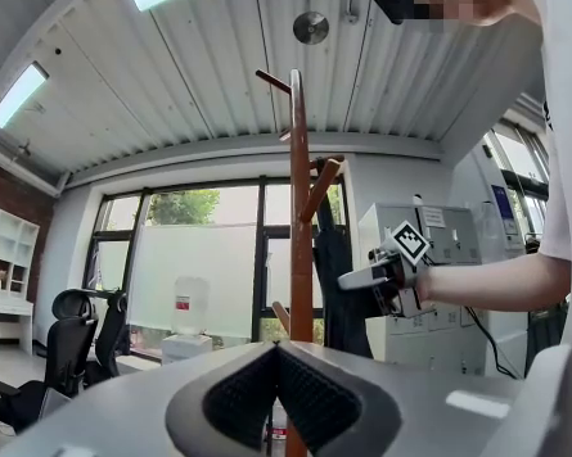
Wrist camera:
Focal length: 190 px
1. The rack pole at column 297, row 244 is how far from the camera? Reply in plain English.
Its depth is about 0.28 m.
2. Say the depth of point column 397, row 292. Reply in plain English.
I'd estimate 0.28 m.
